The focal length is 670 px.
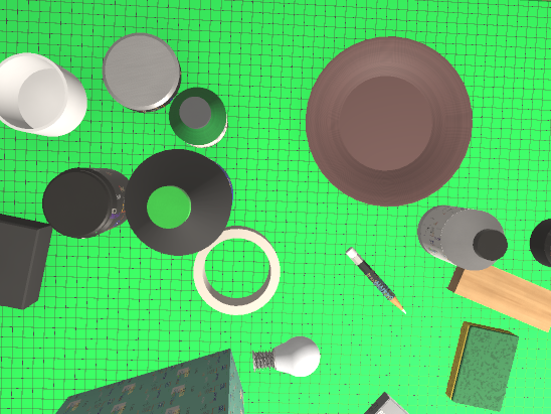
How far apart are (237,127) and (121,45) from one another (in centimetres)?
15.7

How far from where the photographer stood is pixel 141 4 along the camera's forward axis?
0.768 meters

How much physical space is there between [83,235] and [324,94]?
12.39 inches

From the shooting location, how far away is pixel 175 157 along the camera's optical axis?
534mm

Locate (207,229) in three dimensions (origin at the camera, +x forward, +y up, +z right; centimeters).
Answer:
(53.0, -1.8, -5.4)

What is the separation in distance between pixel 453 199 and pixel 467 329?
0.507ft

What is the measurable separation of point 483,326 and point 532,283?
0.077 meters

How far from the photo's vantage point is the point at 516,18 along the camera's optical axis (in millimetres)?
793

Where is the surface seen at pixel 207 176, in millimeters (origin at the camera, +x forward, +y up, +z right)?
(530, 24, -54)

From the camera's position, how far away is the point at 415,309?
0.804 m

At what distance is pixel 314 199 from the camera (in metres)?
0.790

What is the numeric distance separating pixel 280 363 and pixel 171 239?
29.7cm

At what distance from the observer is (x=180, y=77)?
0.757m

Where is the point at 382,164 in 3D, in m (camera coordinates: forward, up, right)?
(0.789, 0.050, 0.126)

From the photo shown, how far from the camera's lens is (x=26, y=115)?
2.502ft

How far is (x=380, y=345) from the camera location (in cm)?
80.4

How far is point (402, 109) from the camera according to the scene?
2.581 feet

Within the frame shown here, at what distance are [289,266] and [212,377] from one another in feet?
0.544
